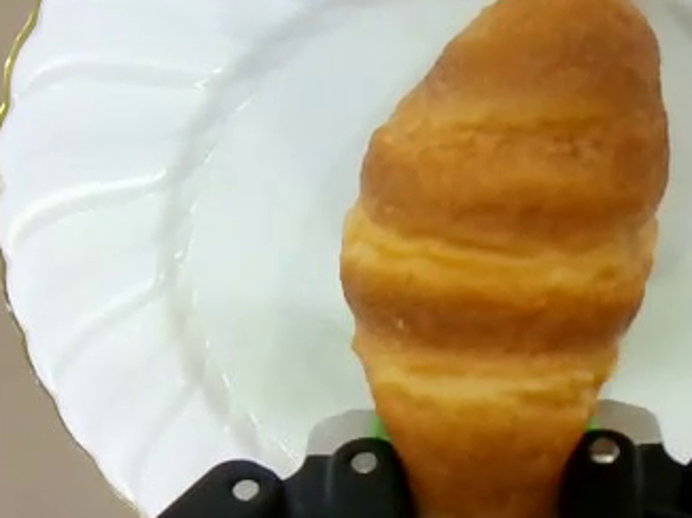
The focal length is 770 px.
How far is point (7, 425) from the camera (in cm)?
19.5
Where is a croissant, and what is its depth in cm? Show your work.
Pixel: (508, 230)
Edge pixels: (342, 238), (630, 322)
Span in the image = √((630 - 342)² + (322 - 238)²) = 300 px
Actual span ≈ 4.5 cm
Distance from the camera = focal length · actual span / span in the image = 770 · 4.5 / 300 = 11.6 cm
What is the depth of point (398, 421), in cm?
10.7
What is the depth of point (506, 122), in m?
0.11
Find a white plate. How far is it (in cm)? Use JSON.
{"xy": [147, 124], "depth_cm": 14.1}
